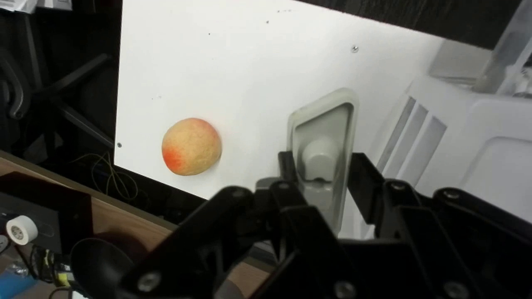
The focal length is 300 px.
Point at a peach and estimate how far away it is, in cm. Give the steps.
Pixel: (191, 139)
Edge pixels: (163, 160), (217, 133)
Size in pixels = √((217 - 163)² + (160 - 133)²) = 60 px
Real size ≈ 7.4 cm
Depth = focal length × real size / size in pixels = 300 × 7.4 / 60 = 37.0 cm
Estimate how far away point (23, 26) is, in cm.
119.5
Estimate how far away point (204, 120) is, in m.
0.42
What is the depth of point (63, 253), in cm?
59.8
